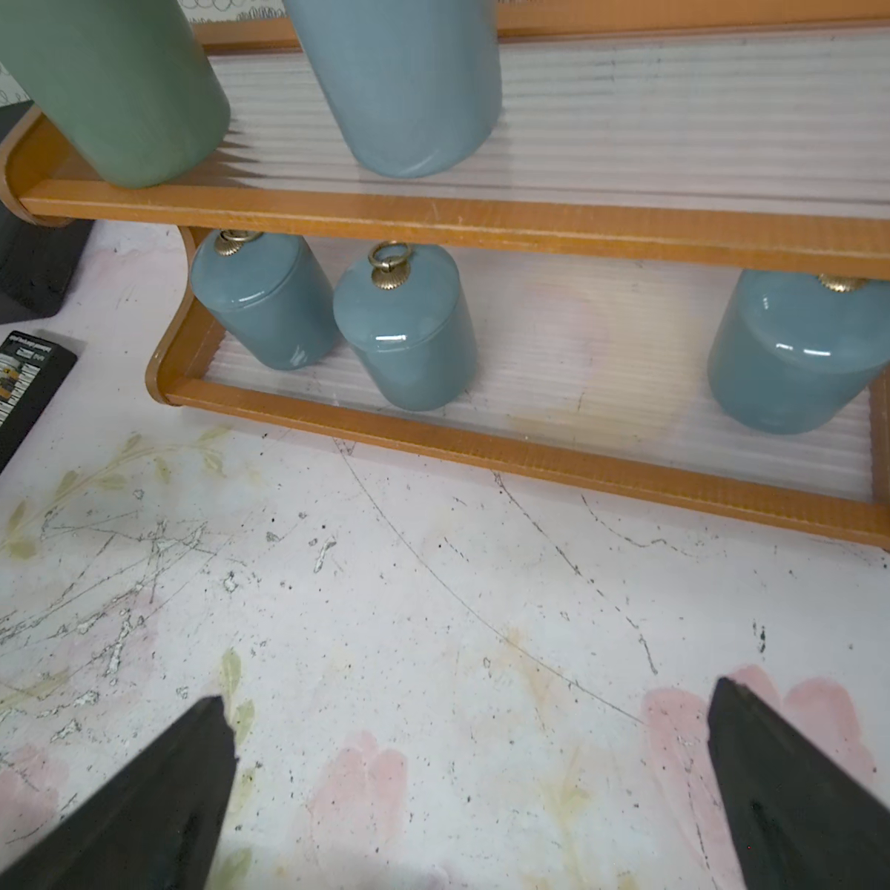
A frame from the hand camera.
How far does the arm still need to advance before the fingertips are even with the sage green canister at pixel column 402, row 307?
20 centimeters
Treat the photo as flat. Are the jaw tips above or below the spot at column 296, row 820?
Above
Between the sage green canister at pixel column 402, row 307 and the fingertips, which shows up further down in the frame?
The fingertips
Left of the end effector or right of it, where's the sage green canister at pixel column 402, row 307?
Left
